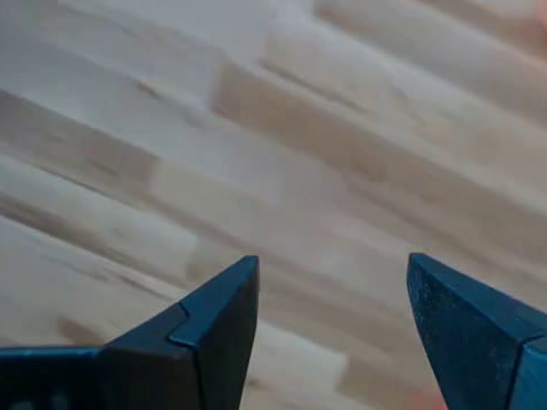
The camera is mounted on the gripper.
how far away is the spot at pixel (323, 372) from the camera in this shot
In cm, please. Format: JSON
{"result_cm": 29.7}

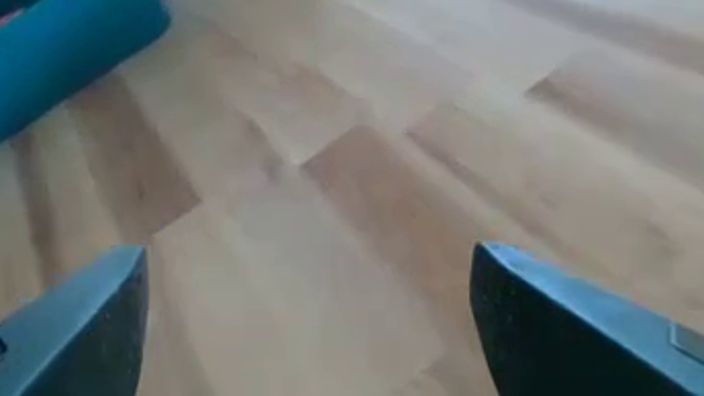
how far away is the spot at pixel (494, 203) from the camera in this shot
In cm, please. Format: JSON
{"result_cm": 26.2}

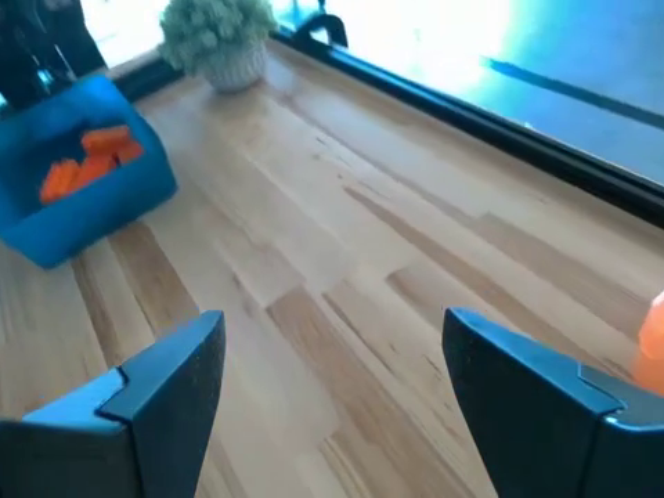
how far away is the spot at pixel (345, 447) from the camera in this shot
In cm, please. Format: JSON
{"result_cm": 29.6}

